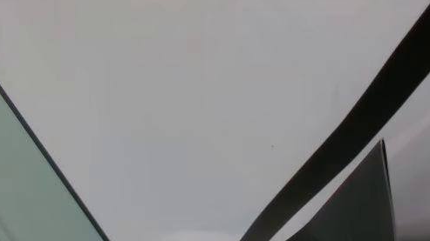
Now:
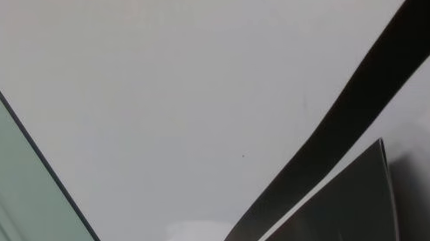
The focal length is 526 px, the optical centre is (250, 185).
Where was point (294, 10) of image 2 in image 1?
[328, 10]
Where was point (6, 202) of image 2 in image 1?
[2, 215]
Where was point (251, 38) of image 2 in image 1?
[285, 38]
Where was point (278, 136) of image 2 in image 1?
[308, 126]
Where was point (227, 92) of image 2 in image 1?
[258, 88]
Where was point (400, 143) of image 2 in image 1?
[426, 126]
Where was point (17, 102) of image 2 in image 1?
[31, 110]
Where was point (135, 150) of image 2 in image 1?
[158, 150]
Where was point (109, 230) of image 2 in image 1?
[123, 233]
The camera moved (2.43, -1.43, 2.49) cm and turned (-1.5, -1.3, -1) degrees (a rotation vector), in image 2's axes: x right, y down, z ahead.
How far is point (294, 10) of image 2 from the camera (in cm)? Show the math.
In image 1: (328, 10)
Lens distortion: small
Without the rotation = (328, 10) rotated by (1.5, 1.3, 1) degrees = (344, -5)
Shift in x = 344 - 294 = 50 px
Pixels from centre = 344 - 250 = 94 px
Depth = (focal length · move right - pixels from centre · move ahead) / shift = (526 · 2.43 - 94 · 2.49) / 50 = (1278.18 - 234.06) / 50 = 1044.12 / 50 = 20.9 cm
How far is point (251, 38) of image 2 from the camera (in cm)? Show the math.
In image 1: (285, 38)
Lens distortion: small
Without the rotation = (285, 38) rotated by (1.5, 1.3, 1) degrees = (300, 24)
Shift in x = 300 - 251 = 49 px
Pixels from centre = 300 - 250 = 50 px
Depth = (focal length · move right - pixels from centre · move ahead) / shift = (526 · 2.43 - 50 · 2.49) / 49 = (1278.18 - 124.5) / 49 = 1153.68 / 49 = 23.5 cm
